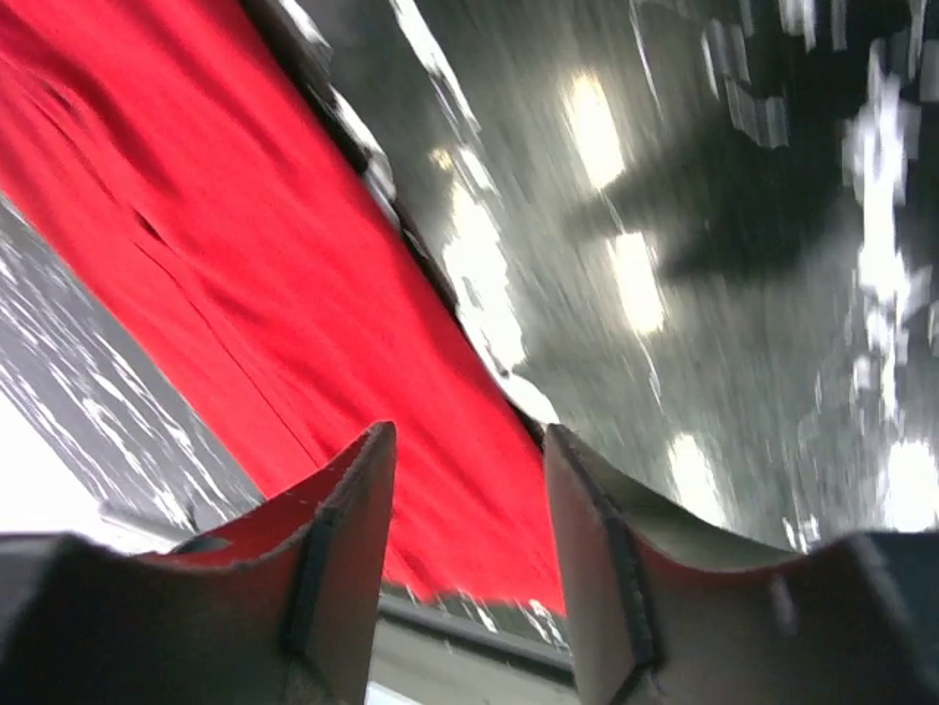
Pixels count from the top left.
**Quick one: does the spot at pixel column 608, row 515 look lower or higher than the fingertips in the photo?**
Lower

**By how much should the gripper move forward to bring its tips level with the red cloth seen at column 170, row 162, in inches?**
5.2 in

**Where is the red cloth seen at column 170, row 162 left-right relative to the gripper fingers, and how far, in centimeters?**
Left by 12.3 cm

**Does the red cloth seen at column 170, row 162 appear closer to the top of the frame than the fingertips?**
Yes

